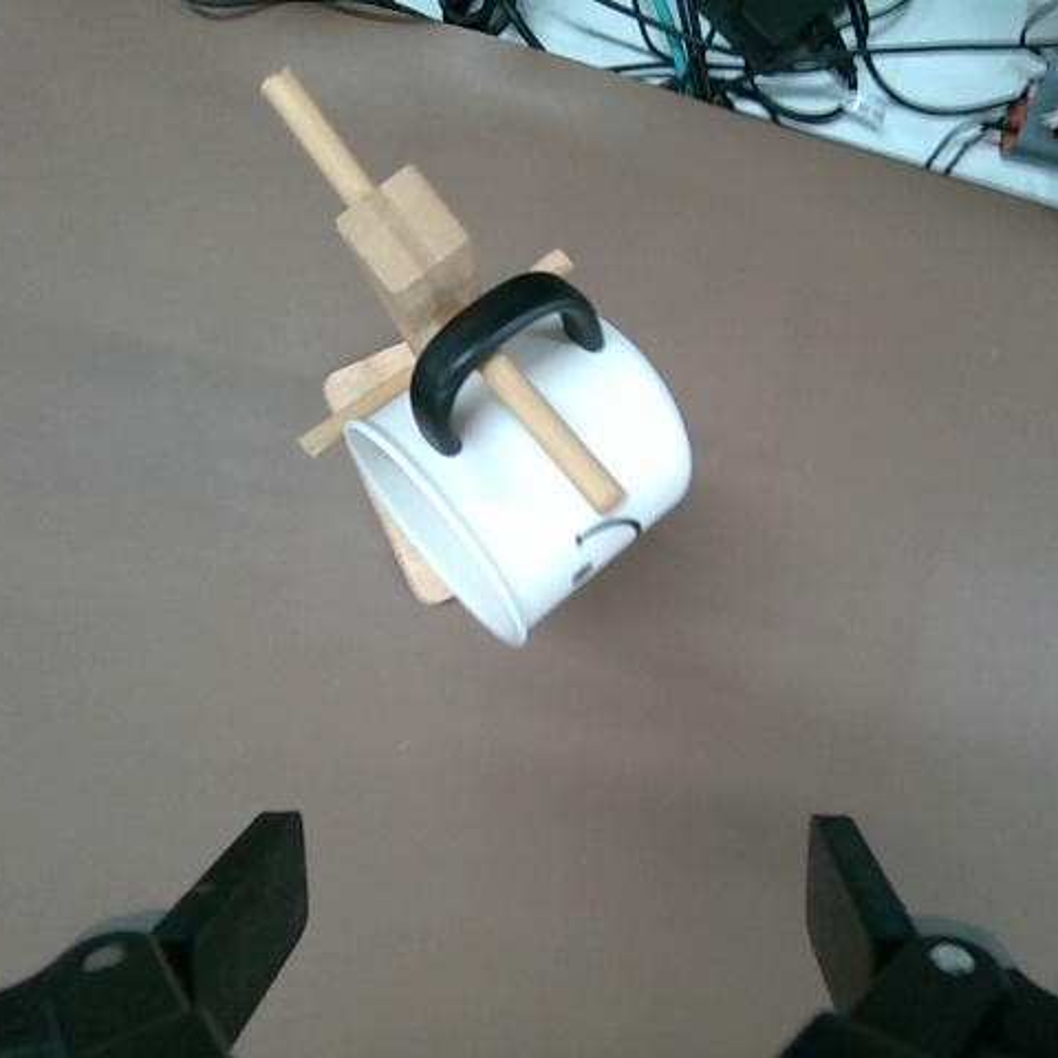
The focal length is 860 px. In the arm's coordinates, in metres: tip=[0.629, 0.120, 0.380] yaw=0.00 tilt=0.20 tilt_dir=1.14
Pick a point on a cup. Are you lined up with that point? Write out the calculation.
Cup: pixel (549, 497)
Where the gripper would land: (547, 691)
Error right in the picture ≈ 0.000 m
Error up in the picture ≈ 0.084 m
Picture right, in the arm's axes = (cos(yaw), sin(yaw)) = (cos(0.00), sin(0.00)) = (1.000, 0.000)
Picture up, in the arm's axes = (-sin(yaw), cos(yaw)) = (0.000, 1.000)
Move = error right * picture right + error up * picture up = 0.000 * (1.000, 0.000) + 0.084 * (0.000, 1.000) = (0.000, 0.084) m
Goal = tip + move = (0.629, 0.120) + (0.000, 0.084) = (0.629, 0.204) m
Length of the move = sqrt(0.000^2 + 0.084^2) = 0.084 m
Lined up (within 0.02 m)? 0.084 >= 0.02, so no
